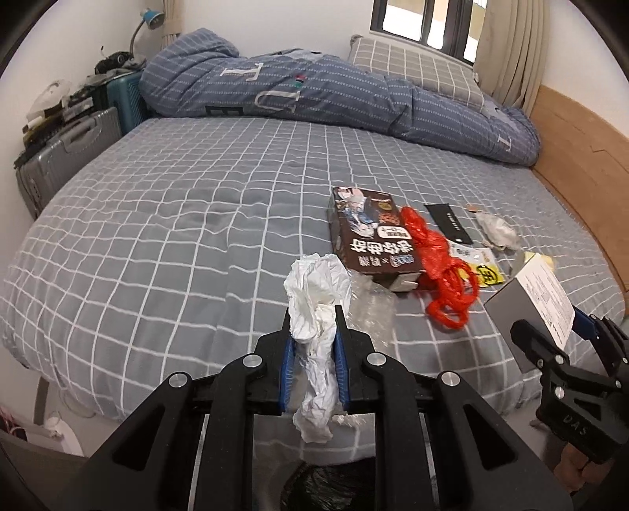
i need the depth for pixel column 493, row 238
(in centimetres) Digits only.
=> 35.9
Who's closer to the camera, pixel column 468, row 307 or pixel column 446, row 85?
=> pixel column 468, row 307
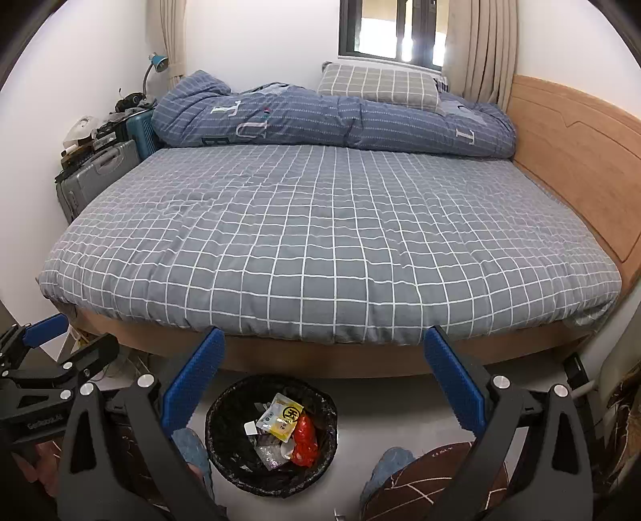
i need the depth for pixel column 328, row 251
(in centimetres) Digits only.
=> 41.9
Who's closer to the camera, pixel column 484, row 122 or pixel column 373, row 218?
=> pixel column 373, row 218
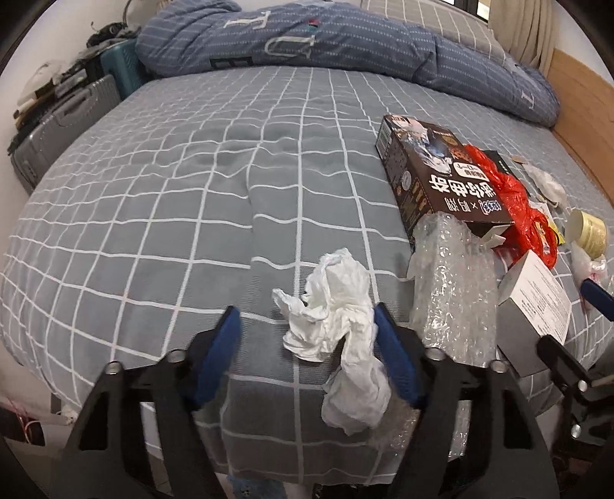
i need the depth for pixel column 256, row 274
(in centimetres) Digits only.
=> 14.6
